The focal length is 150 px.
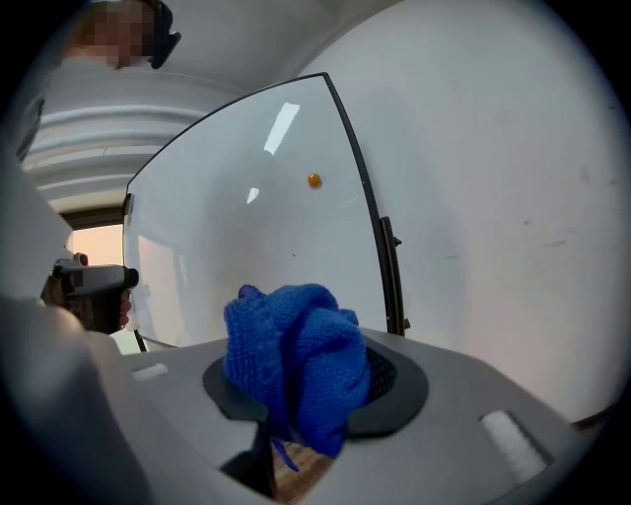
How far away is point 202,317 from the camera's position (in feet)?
1.325

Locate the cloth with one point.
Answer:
[295,354]

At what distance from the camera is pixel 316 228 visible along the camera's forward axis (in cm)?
35.4

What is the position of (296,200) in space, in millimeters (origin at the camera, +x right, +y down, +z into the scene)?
(-49, -127, 362)

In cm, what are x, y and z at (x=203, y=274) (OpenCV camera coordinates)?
(-35.3, 7.4, 40.3)

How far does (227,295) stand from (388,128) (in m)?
0.644

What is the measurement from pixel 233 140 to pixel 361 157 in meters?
0.416

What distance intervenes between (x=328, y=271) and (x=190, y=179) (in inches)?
22.74

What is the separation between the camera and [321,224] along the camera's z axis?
1.157 ft

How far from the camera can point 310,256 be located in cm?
35.6

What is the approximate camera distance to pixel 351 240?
1.122 ft

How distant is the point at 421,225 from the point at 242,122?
63.4cm

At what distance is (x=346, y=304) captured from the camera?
344mm

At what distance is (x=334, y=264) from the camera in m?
0.348

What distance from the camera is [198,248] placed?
40.5 cm
